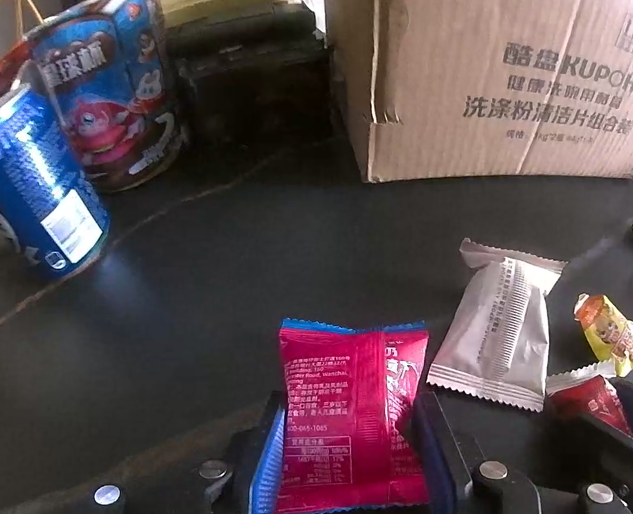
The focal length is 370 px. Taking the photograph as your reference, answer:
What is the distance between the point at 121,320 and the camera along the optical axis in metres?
0.17

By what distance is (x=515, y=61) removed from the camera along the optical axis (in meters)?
0.15

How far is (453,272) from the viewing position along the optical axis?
6.75 inches

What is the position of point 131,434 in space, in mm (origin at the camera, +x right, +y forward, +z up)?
(-84, 133, -74)

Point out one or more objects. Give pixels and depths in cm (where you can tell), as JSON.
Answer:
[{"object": "magenta foil snack packet", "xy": [351, 417], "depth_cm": 9.6}, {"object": "blue cartoon-printed drum-shaped snack tub", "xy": [112, 89], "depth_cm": 18.6}, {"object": "blue drink can", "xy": [35, 184]}]

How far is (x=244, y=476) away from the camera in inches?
2.78

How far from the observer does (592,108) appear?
6.48 inches

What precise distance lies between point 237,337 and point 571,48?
8.86 inches

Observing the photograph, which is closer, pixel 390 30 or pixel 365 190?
pixel 390 30

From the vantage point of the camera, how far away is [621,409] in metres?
0.10

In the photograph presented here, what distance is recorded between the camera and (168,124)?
0.23 meters

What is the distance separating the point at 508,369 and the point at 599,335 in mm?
51

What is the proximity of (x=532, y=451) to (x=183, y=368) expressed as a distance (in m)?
0.15

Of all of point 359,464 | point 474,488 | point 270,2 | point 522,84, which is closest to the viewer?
point 474,488

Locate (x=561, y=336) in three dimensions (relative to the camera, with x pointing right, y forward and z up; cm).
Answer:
(11.7, 14.3, -3.5)

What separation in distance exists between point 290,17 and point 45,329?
0.25 metres

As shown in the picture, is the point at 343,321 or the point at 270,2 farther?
the point at 270,2

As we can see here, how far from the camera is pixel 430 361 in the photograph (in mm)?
144
